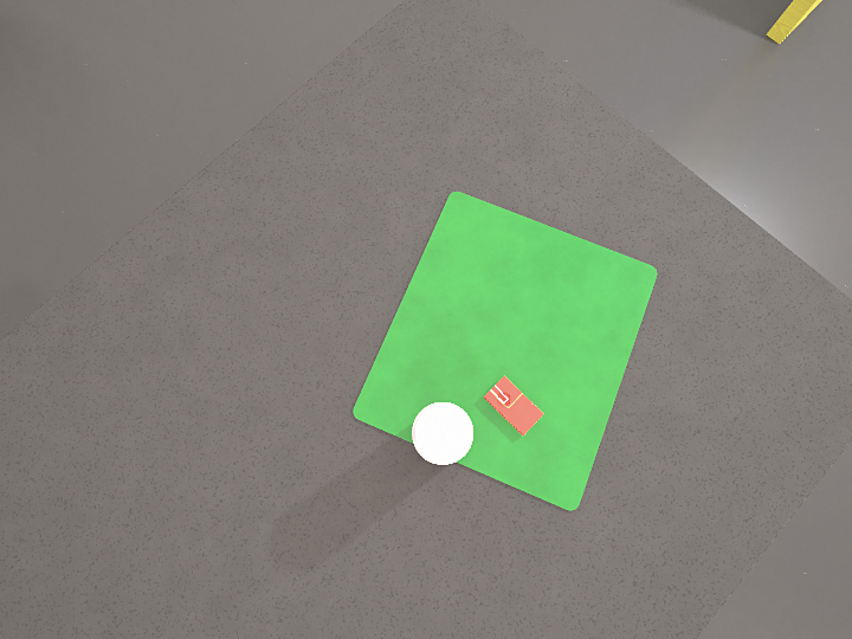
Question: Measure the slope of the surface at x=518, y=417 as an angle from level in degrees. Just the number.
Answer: 0

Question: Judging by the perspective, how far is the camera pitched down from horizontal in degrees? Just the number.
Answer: 76

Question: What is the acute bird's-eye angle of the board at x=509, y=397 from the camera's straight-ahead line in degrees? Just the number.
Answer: 45

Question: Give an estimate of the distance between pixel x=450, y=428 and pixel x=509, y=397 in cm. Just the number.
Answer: 15

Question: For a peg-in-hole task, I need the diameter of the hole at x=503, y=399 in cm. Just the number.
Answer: 2

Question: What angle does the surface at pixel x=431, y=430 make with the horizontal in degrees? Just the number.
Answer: 0

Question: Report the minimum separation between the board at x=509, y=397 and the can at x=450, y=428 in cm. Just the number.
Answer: 4

